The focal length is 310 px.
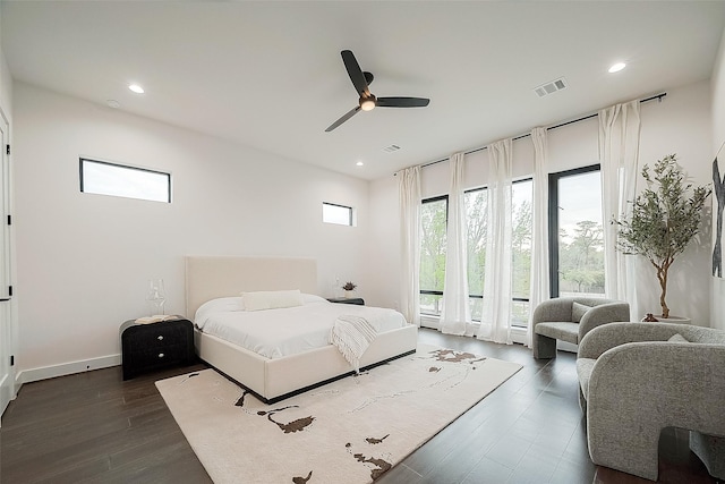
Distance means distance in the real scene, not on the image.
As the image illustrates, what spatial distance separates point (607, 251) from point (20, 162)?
681 cm

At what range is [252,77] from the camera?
10.6 feet

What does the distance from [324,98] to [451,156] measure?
284cm

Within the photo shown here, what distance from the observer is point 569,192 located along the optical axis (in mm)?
4473

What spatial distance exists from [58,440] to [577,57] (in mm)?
5280

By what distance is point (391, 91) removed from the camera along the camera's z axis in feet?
11.5

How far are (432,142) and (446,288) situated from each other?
8.38 ft

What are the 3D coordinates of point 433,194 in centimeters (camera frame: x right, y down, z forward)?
(139, -93, 605)

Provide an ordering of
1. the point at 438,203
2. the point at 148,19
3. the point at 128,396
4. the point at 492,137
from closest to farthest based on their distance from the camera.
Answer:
the point at 148,19 < the point at 128,396 < the point at 492,137 < the point at 438,203

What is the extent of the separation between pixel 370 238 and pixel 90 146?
4953mm

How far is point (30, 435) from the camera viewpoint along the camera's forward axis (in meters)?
2.24

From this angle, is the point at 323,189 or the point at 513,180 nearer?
the point at 513,180

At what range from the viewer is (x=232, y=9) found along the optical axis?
2.36 meters

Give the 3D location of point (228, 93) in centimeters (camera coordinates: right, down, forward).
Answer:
(-153, -169, 353)

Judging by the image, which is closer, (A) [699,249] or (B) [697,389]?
(B) [697,389]

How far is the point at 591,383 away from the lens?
1907 millimetres

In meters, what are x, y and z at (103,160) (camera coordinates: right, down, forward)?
(-3.21, -1.01, 3.83)

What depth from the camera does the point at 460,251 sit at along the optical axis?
17.8 feet

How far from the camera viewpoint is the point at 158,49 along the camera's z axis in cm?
278

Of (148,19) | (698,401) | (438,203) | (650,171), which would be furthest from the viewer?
(438,203)

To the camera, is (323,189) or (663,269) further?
(323,189)

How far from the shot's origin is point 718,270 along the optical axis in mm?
2734

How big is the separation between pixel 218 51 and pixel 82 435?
328 cm
